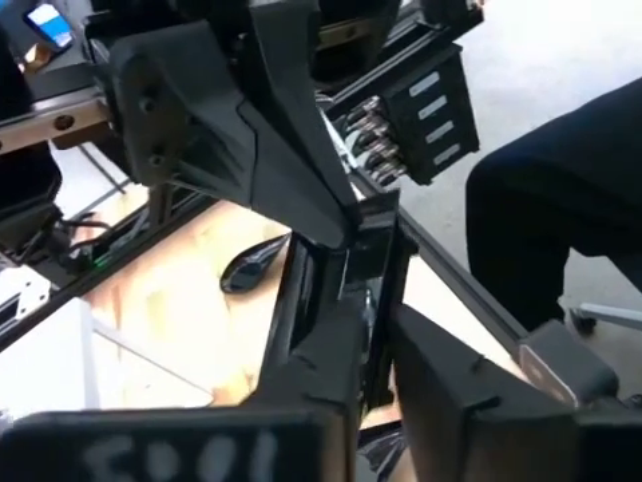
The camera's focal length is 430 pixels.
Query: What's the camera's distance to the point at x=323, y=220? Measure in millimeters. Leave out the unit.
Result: 129
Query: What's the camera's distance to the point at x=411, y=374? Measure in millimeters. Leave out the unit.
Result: 83
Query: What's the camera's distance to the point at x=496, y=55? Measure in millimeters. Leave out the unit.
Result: 1902
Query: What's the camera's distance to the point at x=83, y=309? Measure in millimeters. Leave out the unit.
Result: 287
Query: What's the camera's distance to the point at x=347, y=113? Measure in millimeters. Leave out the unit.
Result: 582
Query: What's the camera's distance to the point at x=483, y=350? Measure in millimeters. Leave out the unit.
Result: 304
